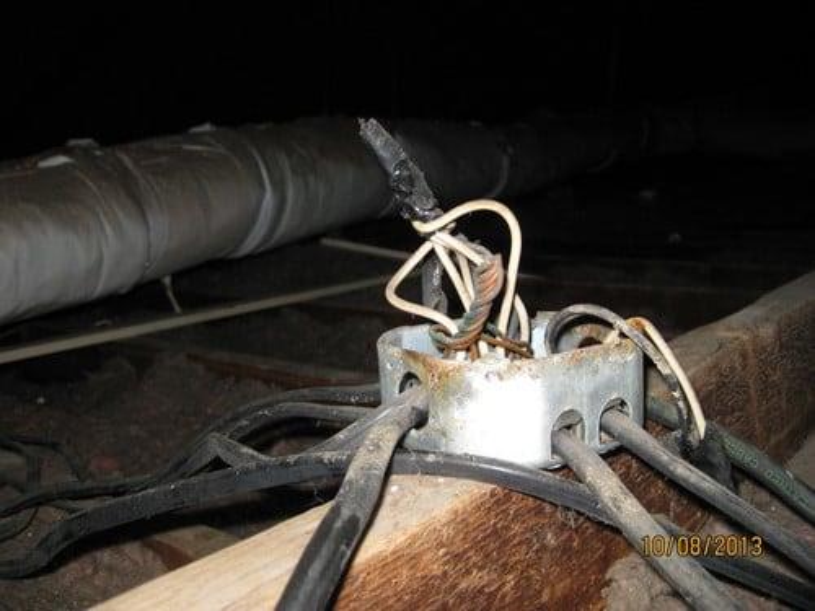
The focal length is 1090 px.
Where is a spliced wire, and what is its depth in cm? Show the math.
Location: (470, 285)
Opposite edges: (447, 212), (489, 351)
Span in the image = √((489 − 447)² + (351 − 212)²) = 145 px
Actual span ≈ 5.5 cm
Depth = focal length × actual span / span in the image = 1090 × 5.5 / 145 = 41.3 cm
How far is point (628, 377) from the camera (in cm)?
42.5
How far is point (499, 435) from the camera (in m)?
0.399
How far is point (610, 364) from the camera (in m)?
0.416
